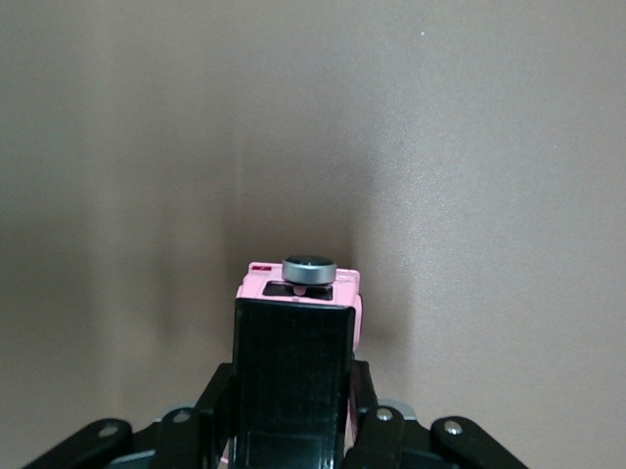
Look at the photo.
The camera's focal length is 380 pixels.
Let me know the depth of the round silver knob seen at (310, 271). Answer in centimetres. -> 13.7 centimetres
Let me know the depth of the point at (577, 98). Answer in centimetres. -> 16.0 centimetres
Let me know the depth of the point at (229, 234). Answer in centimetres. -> 17.7 centimetres
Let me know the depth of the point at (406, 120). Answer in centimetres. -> 16.6 centimetres
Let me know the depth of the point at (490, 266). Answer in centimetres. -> 17.0 centimetres
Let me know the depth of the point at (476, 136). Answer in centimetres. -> 16.5 centimetres
